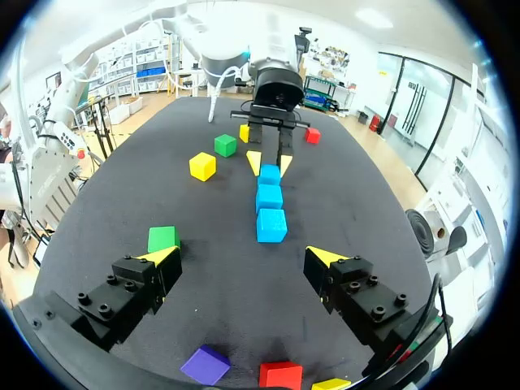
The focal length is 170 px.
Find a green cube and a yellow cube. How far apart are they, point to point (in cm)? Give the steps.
Green cube: at (224, 142), depth ~ 30.2 cm
Yellow cube: at (203, 164), depth ~ 24.8 cm
Difference across the image ~ 5.3 cm
Depth difference = 30.2 - 24.8 = 5.4 cm
Straight-line distance = sqrt(difference across the image**2 + depth difference**2) = sqrt(5.3**2 + 5.4**2) = 7.6 cm
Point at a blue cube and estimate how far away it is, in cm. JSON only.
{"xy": [271, 225], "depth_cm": 18.6}
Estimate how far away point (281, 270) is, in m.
0.18
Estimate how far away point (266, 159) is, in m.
0.33
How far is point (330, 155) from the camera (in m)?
0.38
